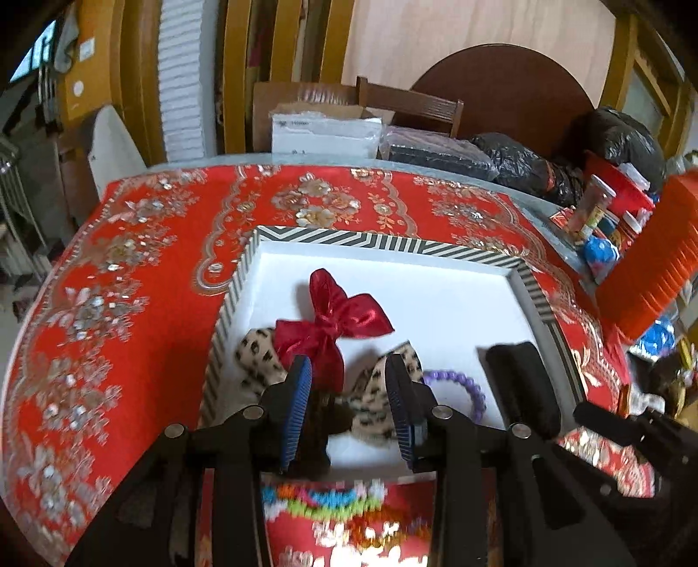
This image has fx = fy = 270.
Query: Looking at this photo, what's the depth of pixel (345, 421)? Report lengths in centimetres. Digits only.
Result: 16.0
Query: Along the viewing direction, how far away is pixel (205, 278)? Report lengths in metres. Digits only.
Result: 0.256
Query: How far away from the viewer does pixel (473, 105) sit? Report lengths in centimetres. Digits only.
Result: 83.3
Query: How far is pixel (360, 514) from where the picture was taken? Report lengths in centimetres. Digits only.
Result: 13.5
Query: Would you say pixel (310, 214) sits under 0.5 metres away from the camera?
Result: Yes
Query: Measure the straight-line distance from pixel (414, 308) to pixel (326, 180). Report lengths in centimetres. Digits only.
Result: 28.2
